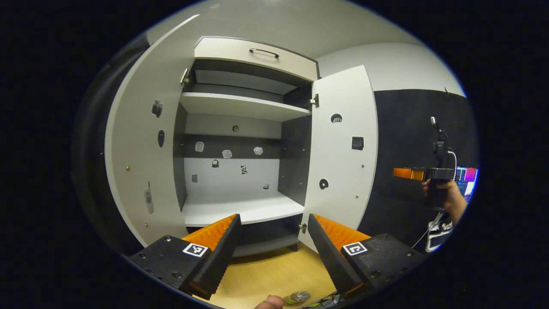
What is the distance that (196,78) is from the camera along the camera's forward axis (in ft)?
1.41

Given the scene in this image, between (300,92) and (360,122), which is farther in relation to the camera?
(300,92)

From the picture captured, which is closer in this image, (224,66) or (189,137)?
(224,66)

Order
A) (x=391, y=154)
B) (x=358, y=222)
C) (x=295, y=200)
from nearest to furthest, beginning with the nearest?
(x=358, y=222)
(x=295, y=200)
(x=391, y=154)

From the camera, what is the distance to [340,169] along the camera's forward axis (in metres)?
0.37

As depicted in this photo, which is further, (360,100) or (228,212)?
(228,212)

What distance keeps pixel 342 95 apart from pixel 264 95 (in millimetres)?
431

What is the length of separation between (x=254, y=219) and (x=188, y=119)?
0.53 meters

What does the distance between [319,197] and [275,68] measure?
1.786ft

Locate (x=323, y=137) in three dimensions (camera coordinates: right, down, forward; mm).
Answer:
(165, -70, 433)

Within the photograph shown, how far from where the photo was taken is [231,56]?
1.049 ft

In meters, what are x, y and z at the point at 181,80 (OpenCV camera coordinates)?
(-0.235, -0.217, 0.235)

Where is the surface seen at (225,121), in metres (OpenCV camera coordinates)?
(-0.222, -0.181, 0.583)

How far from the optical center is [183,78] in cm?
24.0

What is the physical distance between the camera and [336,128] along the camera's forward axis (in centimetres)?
38.2

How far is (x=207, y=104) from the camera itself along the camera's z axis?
0.39 m

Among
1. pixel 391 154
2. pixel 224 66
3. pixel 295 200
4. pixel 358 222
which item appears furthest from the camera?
pixel 391 154

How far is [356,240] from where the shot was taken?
2.93 inches

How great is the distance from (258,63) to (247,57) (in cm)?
4.7

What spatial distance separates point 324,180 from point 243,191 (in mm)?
410

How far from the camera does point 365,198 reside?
283 mm

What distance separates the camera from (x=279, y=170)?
0.73 metres

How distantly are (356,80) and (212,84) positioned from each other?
1.953 feet
